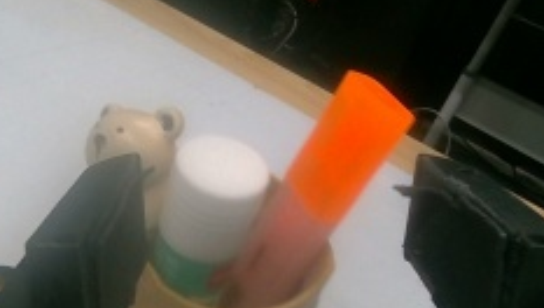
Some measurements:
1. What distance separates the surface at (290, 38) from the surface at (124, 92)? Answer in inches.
66.6 inches
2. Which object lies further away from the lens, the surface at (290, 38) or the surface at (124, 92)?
the surface at (290, 38)
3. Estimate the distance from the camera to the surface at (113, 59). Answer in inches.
15.4 inches
